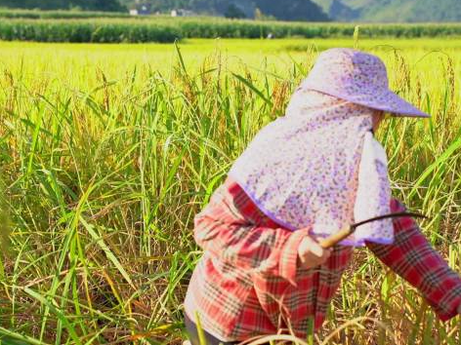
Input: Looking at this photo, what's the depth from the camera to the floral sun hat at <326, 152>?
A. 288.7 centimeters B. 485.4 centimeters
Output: A
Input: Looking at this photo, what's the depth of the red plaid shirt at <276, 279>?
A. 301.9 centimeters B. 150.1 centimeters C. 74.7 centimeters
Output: A
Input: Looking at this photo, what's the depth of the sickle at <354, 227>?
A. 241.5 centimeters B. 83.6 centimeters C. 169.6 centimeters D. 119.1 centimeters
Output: A
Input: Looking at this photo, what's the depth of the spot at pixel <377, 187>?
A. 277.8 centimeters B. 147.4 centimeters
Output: A
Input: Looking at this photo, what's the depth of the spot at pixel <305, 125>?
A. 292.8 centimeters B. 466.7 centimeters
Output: A
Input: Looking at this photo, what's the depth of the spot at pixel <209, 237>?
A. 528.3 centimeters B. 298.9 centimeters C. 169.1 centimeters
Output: B
